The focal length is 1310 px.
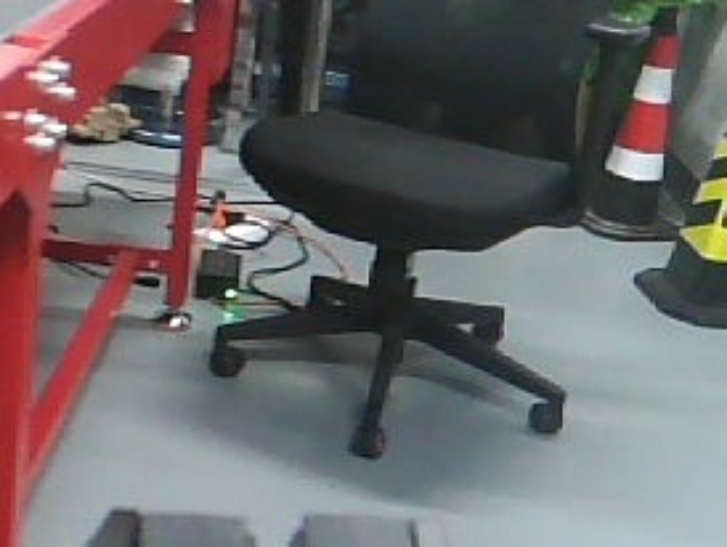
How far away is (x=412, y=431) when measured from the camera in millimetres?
2213

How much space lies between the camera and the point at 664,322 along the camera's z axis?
9.379 feet

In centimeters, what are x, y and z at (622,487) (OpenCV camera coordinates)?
(41.2, 34.3, 213.6)

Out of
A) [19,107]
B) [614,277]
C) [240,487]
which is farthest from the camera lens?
[614,277]

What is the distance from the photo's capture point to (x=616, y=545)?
196.8 cm

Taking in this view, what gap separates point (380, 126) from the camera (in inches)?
89.73

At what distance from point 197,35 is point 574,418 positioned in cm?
94.7

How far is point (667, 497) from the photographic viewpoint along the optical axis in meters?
2.128

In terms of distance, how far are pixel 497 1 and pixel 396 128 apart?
273mm

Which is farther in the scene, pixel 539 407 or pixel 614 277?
pixel 614 277

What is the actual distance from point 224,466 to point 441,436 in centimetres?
39.9

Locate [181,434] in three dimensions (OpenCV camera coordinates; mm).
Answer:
(-292, 258, 2083)

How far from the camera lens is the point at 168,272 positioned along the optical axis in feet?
8.046

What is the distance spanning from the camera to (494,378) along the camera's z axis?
2466 mm

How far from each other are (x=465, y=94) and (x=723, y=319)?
94.0cm

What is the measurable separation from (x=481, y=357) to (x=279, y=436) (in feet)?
1.321

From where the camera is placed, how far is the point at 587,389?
8.148ft

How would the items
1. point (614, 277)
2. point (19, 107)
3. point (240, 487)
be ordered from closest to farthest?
point (19, 107) < point (240, 487) < point (614, 277)

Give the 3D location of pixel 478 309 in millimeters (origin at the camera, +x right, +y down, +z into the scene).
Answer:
(219, 69, 2526)

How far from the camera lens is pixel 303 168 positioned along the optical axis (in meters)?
2.028

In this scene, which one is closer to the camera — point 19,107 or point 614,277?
point 19,107

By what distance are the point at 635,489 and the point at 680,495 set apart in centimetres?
7.1
